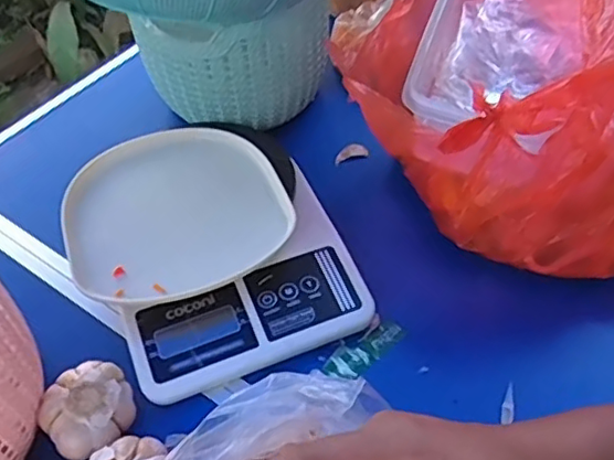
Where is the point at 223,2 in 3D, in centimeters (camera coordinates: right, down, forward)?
(-5.2, -14.5, 41.3)

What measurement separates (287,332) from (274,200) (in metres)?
0.100

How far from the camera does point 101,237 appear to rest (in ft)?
1.453

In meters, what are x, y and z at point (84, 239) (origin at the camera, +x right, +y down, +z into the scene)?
(-0.149, 0.007, 0.441)

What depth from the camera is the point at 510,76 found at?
19.63 inches

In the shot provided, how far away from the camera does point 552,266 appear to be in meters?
0.436

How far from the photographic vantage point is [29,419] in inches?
14.69

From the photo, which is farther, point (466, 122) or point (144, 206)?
point (144, 206)

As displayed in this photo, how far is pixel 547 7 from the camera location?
51.8cm

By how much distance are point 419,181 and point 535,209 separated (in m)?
0.104

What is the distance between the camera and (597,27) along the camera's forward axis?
0.401m

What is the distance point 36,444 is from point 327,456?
227 mm

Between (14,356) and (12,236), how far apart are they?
0.579 feet

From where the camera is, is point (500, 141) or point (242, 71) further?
point (242, 71)

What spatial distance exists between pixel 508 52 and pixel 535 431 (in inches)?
12.97

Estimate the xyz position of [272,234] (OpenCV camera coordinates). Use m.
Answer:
(-0.024, 0.003, 0.456)

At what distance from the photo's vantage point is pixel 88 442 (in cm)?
37.5

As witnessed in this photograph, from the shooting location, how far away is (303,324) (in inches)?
16.75

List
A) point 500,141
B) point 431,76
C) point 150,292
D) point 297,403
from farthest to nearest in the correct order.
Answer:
point 431,76 > point 150,292 > point 500,141 > point 297,403

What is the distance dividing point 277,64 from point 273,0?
0.078 metres

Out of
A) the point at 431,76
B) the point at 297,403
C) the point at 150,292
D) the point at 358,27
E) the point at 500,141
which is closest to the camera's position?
the point at 297,403

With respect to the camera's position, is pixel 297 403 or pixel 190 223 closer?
pixel 297 403

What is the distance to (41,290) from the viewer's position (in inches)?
18.76
